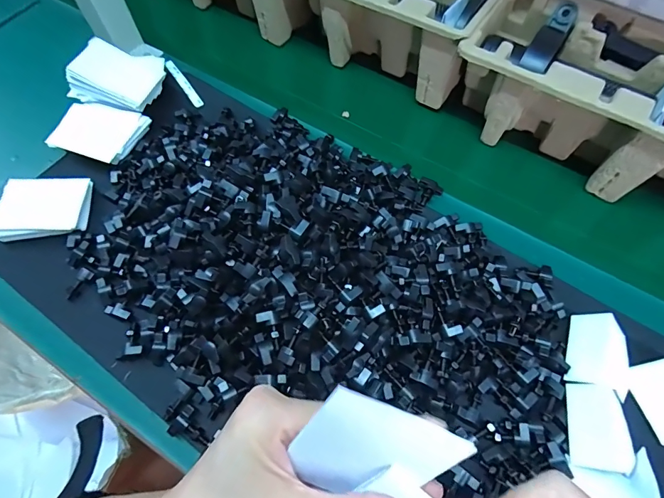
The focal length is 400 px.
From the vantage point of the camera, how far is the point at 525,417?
320 millimetres

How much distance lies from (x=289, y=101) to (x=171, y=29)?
0.230 m

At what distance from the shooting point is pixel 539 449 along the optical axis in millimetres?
310

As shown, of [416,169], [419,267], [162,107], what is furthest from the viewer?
[416,169]

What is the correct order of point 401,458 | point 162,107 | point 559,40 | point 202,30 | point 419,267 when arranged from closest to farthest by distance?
point 401,458 → point 419,267 → point 559,40 → point 162,107 → point 202,30

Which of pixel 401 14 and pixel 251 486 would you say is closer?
pixel 251 486

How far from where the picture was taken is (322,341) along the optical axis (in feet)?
1.025

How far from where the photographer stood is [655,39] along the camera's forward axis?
0.399m

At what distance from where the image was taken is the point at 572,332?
1.140 ft

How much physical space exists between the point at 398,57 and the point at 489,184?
0.640ft

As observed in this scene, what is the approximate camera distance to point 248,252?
0.334 metres

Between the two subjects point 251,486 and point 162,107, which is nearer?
point 251,486

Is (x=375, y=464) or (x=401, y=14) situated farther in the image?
(x=401, y=14)

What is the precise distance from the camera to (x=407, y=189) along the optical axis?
1.361 feet

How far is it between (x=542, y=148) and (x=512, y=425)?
303 mm

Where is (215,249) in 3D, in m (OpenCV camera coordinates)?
(-0.095, 0.000, 0.329)

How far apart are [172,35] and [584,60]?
1.863 ft

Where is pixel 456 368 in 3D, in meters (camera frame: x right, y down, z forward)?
(0.105, 0.101, 0.338)

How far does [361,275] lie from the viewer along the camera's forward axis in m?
0.333

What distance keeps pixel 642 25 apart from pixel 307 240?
40.0cm

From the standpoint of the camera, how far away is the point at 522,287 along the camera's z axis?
35.7 centimetres

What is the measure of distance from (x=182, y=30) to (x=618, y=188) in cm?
62.6

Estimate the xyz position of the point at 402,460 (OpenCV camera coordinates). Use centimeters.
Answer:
(3.0, 9.2, 17.4)
